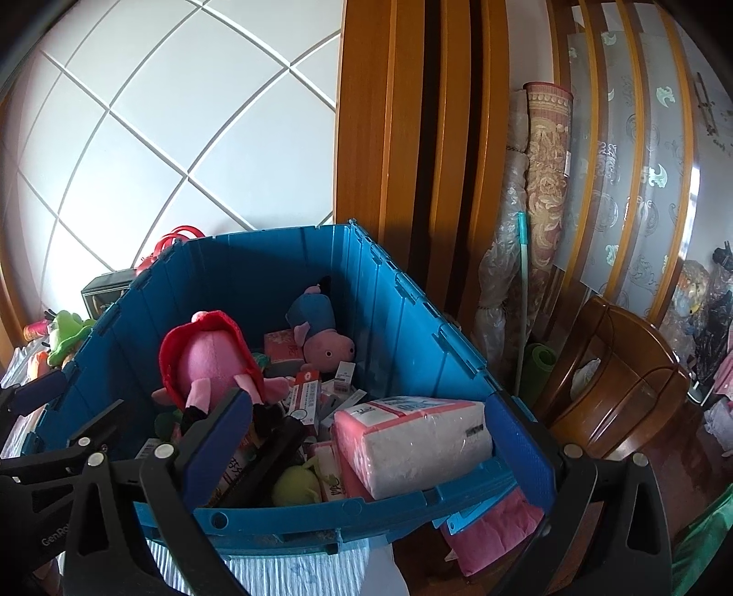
- the ribbed blue plastic crate at <390, 294> depth from viewpoint: 37.1 cm.
- the spot at <325, 527> z distance from camera: 11.1 cm.
- depth margin the spot at <533, 135> over the plastic-wrapped tissue pack at <412, 436>: 54.5 cm.
